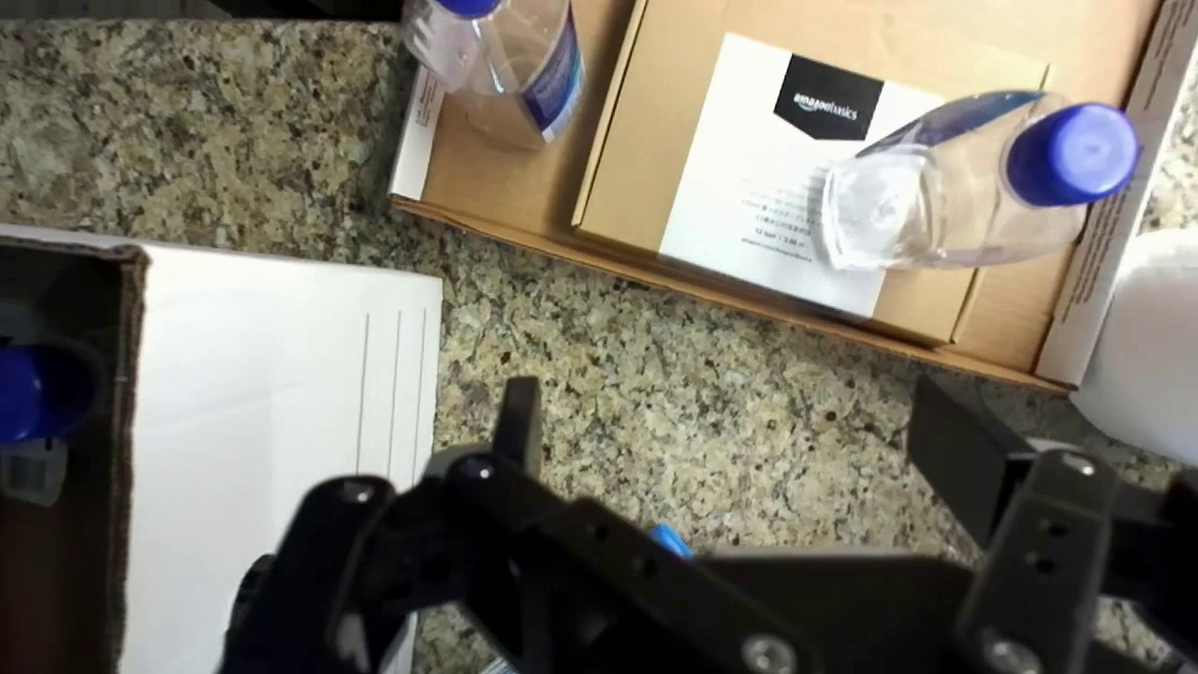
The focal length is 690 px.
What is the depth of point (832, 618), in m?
0.085
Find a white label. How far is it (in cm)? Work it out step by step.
Pixel: (796, 110)
Opposite edges: (764, 287), (834, 67)
Size in pixels = sqrt((834 - 764)^2 + (287 - 67)^2) = 231 px
Actual size: about 12.8 cm
Depth = focal length * actual size / size in pixels = 690 * 12.8 / 231 = 38.2 cm
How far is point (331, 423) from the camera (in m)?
0.287
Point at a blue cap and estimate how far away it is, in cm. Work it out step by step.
Pixel: (1074, 153)
Opposite edges: (1060, 109), (1084, 204)
Size in pixels = sqrt((1084 - 1060)^2 + (204 - 109)^2) = 98 px
Actual size: about 3.0 cm
Depth = focal length * actual size / size in pixels = 690 * 3.0 / 98 = 21.1 cm
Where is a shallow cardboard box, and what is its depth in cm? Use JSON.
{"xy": [264, 354], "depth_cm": 22.9}
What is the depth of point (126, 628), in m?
0.180
